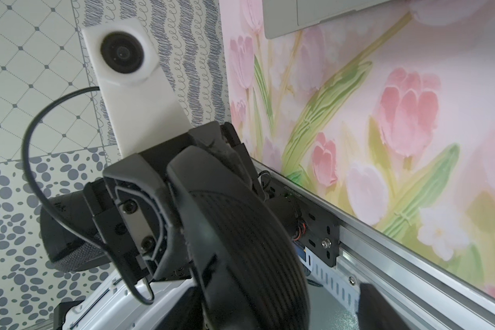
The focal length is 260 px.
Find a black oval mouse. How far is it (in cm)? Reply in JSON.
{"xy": [252, 266], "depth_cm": 7.1}
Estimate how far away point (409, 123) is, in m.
0.24
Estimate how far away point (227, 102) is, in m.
0.66
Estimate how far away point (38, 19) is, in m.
0.45
